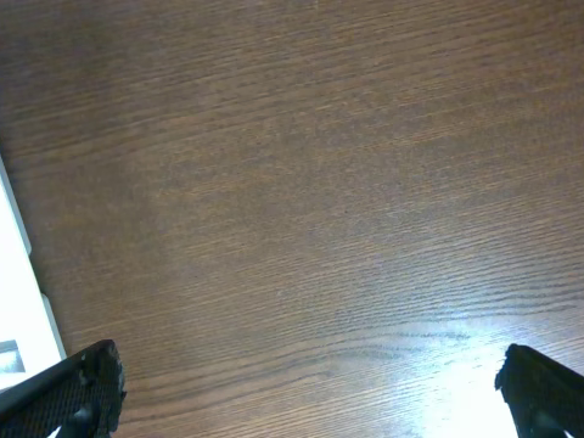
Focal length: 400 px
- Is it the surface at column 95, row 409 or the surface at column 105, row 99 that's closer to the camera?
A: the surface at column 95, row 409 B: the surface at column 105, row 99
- A
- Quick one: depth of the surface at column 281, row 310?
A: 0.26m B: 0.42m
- A
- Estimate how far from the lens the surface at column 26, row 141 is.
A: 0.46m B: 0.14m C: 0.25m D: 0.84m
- C
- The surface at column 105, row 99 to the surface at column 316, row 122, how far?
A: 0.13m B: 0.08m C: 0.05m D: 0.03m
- A
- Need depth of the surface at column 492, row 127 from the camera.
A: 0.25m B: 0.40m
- A
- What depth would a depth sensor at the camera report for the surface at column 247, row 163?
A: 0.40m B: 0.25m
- B
